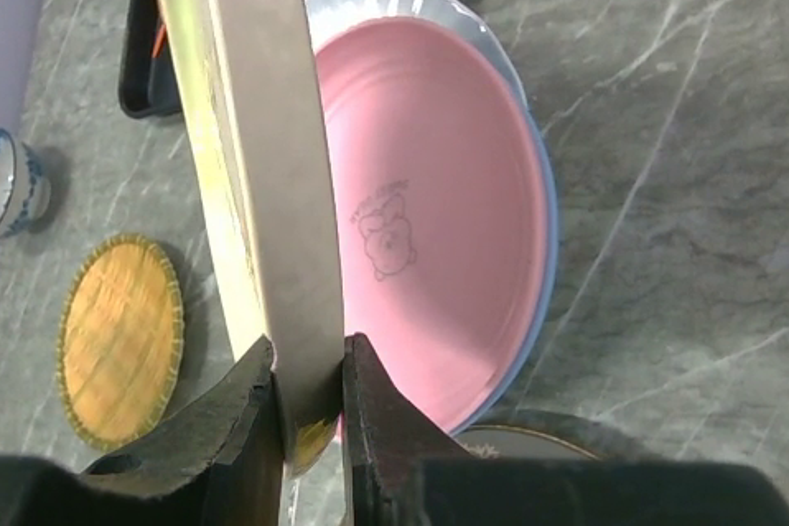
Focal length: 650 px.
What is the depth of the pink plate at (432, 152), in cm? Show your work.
True span ≈ 16.8 cm
Edges: (419, 20), (463, 423)
Span in the image = √((463 − 419)² + (423 − 20)²) = 405 px
Distance from the camera = focal length × true span / span in the image = 650 × 16.8 / 405 = 27.0 cm
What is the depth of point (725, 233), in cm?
28.6
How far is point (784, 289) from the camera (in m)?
0.27
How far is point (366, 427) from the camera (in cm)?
8.9
